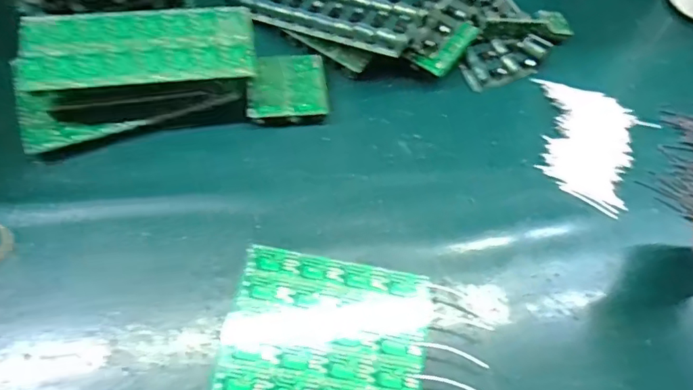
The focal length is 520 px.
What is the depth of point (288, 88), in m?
0.397
